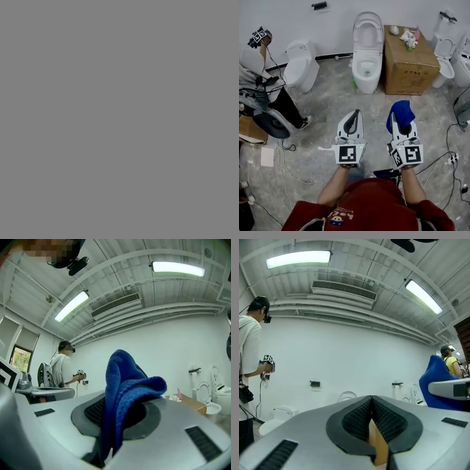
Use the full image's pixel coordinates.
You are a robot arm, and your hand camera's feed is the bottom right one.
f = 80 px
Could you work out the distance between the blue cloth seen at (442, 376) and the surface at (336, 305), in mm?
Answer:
1962 mm
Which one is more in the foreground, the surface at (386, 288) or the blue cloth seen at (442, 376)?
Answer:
the blue cloth seen at (442, 376)
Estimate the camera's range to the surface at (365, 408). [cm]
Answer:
8.0 cm
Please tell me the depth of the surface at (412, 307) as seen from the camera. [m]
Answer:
1.659 m
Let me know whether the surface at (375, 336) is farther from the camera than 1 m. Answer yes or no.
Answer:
yes
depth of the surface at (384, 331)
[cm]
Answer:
233.0 cm
